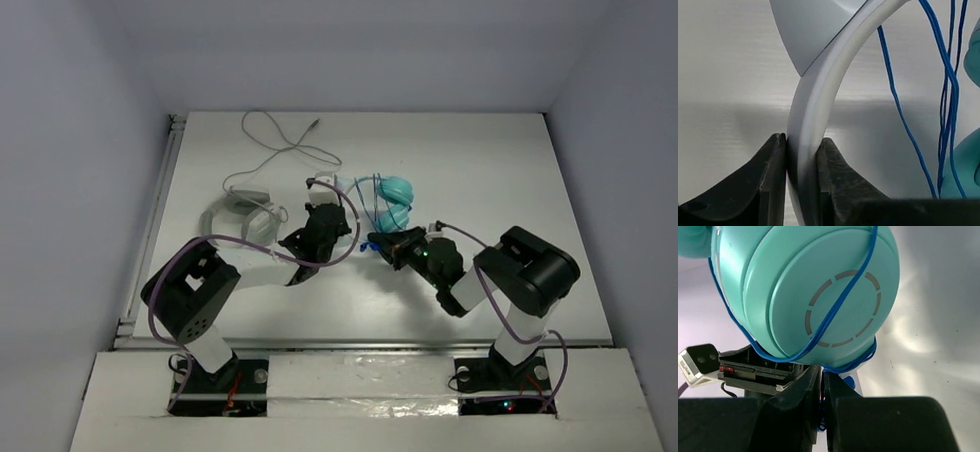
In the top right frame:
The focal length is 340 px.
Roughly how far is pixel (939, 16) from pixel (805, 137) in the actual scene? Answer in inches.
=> approximately 9.5 inches
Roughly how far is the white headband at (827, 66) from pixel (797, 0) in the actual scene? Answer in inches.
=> approximately 1.3 inches
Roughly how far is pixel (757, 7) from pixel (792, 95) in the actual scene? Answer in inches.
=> approximately 3.0 inches
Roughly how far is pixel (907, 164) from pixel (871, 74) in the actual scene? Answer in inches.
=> approximately 3.0 inches
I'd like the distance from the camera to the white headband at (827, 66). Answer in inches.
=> approximately 4.9 inches
